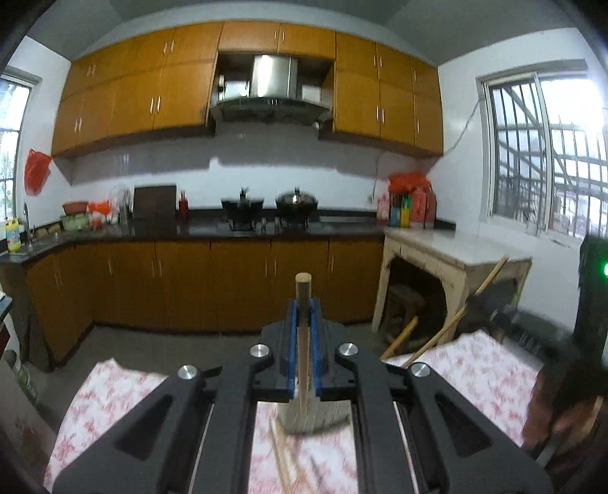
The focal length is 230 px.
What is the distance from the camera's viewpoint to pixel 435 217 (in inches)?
77.53

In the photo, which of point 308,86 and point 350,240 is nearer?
point 350,240

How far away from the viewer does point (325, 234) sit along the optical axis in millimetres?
1502

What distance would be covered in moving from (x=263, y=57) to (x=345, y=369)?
6.431 ft

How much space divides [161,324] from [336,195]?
70.43 inches

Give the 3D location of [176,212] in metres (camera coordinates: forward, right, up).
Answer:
(1.728, -1.062, 0.297)

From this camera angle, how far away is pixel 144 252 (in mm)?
1254

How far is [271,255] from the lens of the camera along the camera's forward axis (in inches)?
57.44

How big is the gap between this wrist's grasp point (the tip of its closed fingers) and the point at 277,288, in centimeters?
142.6

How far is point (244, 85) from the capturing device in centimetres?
160.6

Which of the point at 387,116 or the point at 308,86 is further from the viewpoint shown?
the point at 308,86

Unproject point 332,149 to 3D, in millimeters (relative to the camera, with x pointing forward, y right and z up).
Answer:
(1925, 257, 871)

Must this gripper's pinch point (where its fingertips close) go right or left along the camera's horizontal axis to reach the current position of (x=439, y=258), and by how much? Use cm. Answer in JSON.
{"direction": "right", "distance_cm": 66.6}

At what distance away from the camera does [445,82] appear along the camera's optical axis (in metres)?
1.495

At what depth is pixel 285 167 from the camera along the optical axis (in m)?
1.877

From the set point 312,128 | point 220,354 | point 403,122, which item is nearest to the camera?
point 220,354

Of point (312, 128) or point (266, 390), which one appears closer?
point (266, 390)

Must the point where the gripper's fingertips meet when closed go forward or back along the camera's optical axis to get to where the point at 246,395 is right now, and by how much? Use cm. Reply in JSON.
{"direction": "back", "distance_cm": 7.3}

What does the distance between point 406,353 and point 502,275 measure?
81.7 centimetres

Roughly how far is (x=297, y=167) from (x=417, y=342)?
65.31 inches

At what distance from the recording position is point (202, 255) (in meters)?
1.355

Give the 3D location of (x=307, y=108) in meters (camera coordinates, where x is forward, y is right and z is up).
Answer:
(1.399, 0.030, 0.955)

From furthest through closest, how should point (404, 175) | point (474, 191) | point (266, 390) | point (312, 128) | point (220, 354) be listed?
1. point (404, 175)
2. point (312, 128)
3. point (474, 191)
4. point (220, 354)
5. point (266, 390)

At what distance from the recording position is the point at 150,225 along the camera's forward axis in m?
1.500

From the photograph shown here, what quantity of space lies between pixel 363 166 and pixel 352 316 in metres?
1.329

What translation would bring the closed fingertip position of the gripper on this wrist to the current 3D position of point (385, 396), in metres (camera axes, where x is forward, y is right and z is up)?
(-0.075, 0.024, -0.009)

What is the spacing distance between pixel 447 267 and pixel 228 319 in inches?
54.48
